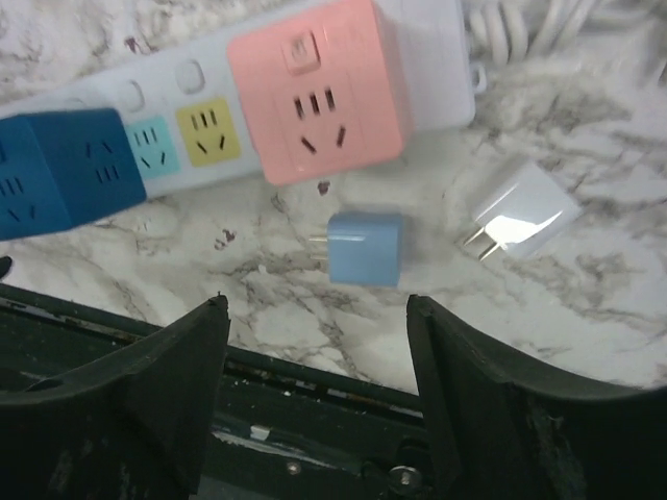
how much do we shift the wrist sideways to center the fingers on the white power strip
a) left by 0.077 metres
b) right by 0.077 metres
a) left by 0.077 metres
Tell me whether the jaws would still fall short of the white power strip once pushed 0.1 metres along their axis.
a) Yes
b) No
a) Yes
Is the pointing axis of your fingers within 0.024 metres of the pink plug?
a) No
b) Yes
a) No
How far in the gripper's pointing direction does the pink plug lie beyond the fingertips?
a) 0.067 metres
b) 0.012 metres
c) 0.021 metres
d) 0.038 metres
a) 0.067 metres
